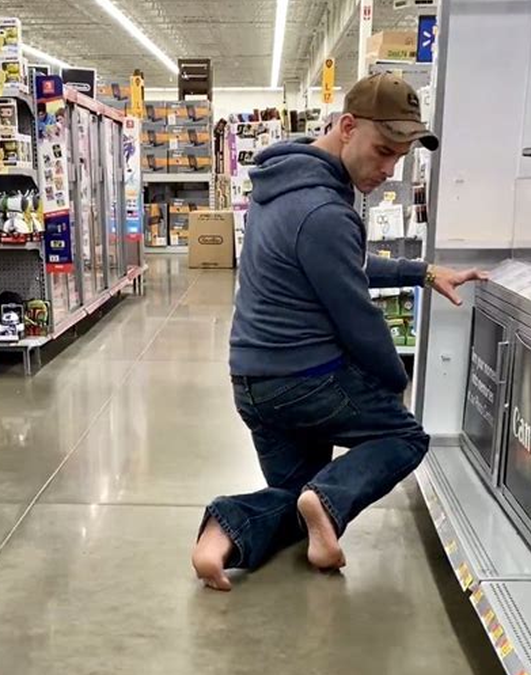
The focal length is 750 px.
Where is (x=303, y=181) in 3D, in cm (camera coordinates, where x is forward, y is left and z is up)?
(229, -12, 47)

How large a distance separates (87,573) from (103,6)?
15172 mm

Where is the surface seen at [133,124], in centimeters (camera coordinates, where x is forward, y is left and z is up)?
(863, 150, 243)

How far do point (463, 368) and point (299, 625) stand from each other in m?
1.27

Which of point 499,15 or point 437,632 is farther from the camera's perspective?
point 499,15

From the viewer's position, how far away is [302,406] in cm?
238

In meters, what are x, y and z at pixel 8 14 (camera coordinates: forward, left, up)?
(17.58, 5.93, 7.47)

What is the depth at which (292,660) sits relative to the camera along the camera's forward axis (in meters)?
2.04

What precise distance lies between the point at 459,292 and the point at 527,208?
0.40 meters

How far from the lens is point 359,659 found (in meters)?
2.05

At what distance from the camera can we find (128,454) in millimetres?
3572

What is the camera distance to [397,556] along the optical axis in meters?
2.62

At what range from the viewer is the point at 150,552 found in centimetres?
265

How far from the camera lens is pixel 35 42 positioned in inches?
852

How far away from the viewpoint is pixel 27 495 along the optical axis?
10.2ft

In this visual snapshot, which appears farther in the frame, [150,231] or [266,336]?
[150,231]

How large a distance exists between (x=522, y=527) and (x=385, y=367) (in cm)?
64

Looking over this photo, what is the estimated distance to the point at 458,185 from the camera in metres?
2.82

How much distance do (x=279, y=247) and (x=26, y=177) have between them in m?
3.44

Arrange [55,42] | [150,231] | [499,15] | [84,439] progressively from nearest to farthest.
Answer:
[499,15]
[84,439]
[150,231]
[55,42]

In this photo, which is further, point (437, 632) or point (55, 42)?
point (55, 42)

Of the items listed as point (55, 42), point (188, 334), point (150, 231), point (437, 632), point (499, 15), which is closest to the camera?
point (437, 632)

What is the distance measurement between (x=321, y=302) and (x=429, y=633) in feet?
3.35
